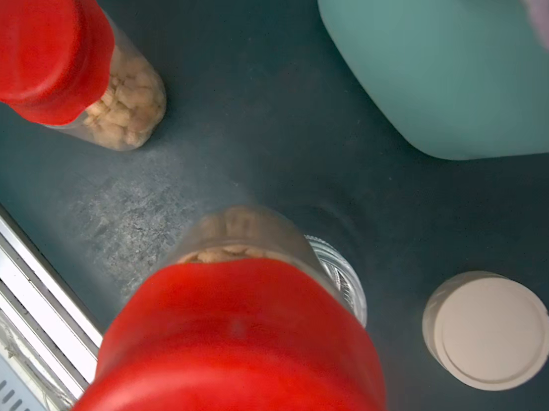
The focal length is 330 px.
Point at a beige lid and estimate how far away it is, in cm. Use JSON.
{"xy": [487, 323], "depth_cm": 24.5}
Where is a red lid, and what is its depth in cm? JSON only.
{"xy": [34, 30], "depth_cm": 15.7}
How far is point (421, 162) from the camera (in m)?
0.260
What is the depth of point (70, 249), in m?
0.305
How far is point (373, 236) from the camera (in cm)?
26.8
